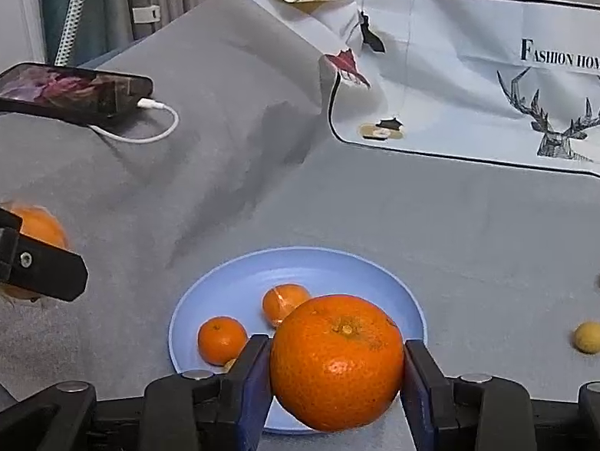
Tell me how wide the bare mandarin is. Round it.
approximately 3 centimeters
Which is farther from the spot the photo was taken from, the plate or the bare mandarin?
the plate
